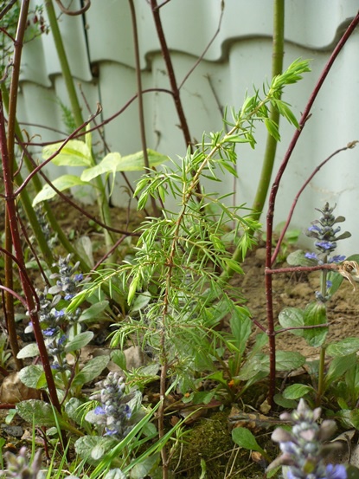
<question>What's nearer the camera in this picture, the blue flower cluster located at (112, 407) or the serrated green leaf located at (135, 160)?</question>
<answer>blue flower cluster</answer>
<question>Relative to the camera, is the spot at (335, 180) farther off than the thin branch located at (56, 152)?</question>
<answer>Yep</answer>
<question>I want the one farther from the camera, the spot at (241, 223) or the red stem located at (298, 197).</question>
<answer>red stem located at (298, 197)</answer>
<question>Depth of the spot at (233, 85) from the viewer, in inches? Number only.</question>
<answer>41.0</answer>
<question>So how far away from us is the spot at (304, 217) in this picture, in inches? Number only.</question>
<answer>40.8</answer>
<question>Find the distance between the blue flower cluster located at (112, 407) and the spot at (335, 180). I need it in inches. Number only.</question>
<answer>16.1</answer>
